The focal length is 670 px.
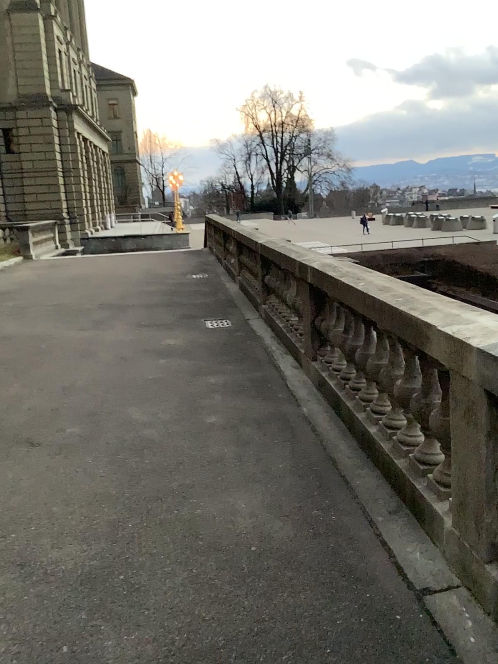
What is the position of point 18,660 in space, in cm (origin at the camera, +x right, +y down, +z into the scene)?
(-84, 119, 247)

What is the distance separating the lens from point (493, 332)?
256cm

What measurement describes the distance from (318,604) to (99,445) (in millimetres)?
2228

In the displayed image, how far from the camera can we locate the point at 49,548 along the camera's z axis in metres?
3.24

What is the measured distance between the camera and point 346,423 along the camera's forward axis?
471 centimetres

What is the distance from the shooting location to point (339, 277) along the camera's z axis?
173 inches

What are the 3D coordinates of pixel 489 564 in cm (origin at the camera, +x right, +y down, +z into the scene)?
(93, 89, 259)

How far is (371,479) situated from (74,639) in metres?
1.90

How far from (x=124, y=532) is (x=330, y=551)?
1.03 m

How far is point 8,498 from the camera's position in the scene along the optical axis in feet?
12.4

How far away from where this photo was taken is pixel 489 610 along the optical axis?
2.51 meters

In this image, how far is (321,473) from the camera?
3.98 metres

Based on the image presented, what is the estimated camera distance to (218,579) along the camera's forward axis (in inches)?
116

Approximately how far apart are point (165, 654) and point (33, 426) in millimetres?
2768

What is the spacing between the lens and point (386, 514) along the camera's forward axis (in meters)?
3.45

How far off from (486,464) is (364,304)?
1.53 metres

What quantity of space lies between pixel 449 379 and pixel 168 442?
234 cm

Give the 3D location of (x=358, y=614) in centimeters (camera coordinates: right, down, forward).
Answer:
(43, 111, 267)
